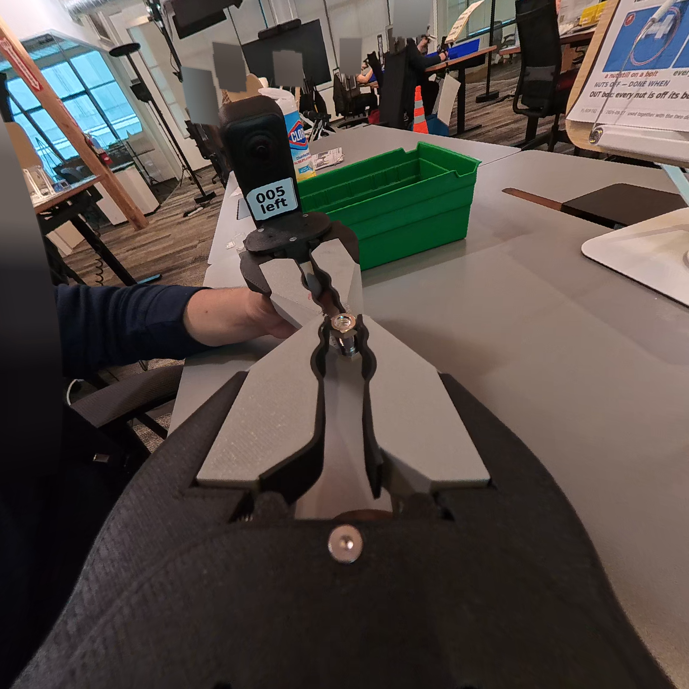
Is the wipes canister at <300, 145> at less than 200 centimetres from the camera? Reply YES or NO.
YES

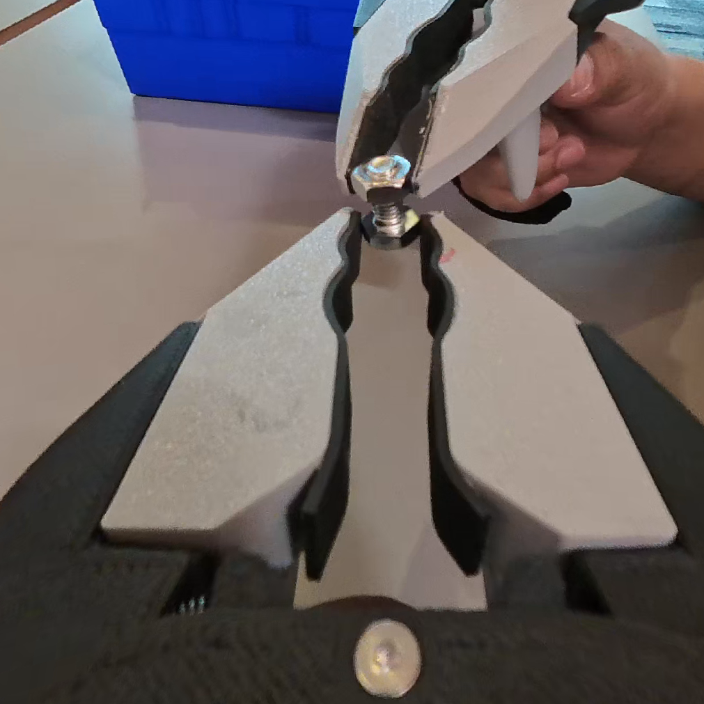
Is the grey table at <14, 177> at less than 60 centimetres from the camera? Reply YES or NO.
YES

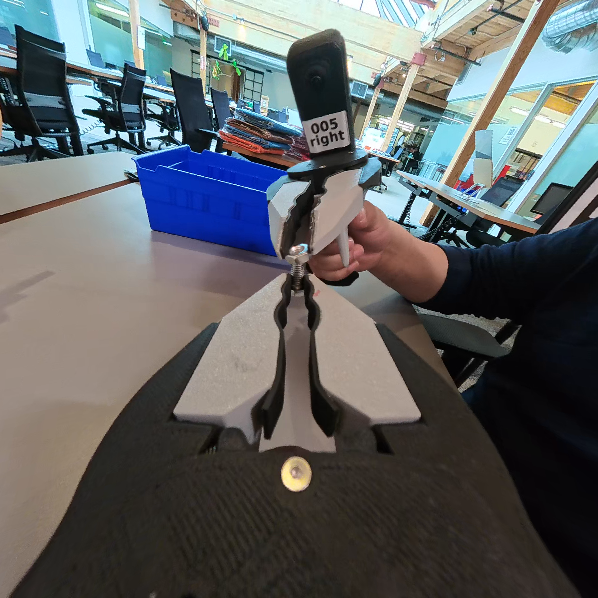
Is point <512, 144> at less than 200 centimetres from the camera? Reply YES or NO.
NO

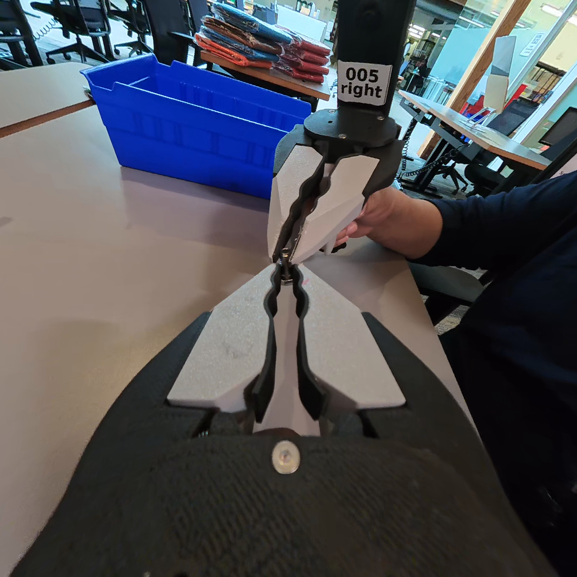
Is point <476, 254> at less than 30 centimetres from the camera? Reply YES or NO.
NO

